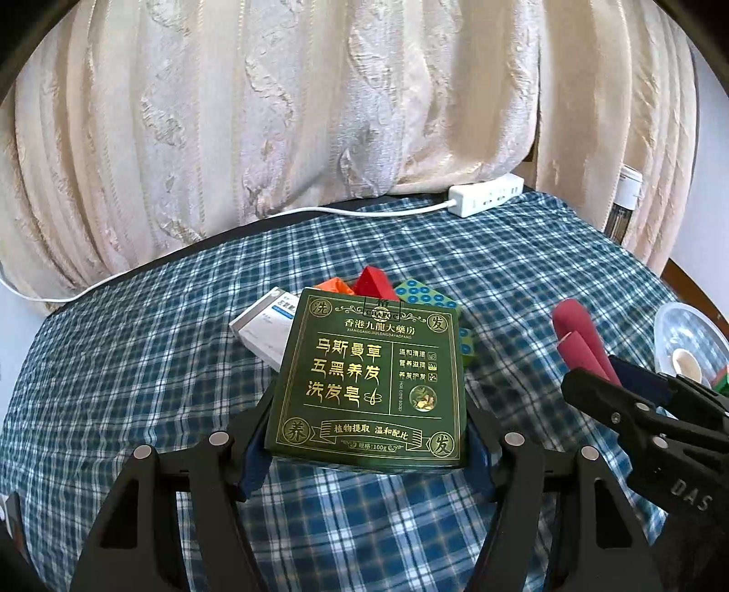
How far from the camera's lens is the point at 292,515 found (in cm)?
13.4

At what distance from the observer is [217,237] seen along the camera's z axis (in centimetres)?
42.0

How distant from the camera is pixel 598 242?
12.95 inches

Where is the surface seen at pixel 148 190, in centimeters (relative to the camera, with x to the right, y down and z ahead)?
(-34.5, -18.8, 31.7)

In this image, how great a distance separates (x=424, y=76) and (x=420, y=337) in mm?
418

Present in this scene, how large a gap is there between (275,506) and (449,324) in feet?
0.496

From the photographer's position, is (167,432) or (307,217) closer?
(167,432)

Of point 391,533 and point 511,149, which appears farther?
point 511,149

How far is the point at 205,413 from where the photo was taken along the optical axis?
188 mm

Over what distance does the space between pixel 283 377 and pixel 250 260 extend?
0.995ft

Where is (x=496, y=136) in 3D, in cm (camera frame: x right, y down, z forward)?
(19.3, -25.2, 32.2)

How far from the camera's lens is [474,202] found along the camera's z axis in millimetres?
389

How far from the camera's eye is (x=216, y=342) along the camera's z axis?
24.5 centimetres

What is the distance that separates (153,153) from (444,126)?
476 mm

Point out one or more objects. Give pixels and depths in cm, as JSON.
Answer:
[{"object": "green box", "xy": [371, 378], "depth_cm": 9.2}]

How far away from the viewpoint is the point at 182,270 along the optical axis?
36.1cm

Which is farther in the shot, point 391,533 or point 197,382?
point 197,382

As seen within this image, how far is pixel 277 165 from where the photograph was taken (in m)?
0.372
